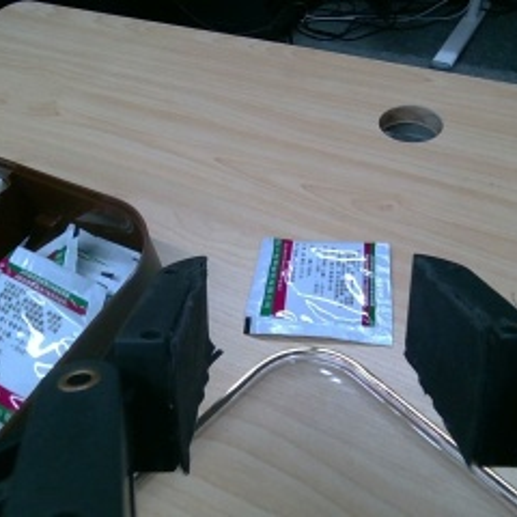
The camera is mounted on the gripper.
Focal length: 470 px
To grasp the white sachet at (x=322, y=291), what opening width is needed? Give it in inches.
3.3 inches.
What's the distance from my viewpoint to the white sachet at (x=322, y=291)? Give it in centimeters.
27.7 centimeters.
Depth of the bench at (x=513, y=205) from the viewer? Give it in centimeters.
31.2 centimeters.
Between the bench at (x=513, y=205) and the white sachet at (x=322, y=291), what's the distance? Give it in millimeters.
147 millimeters.
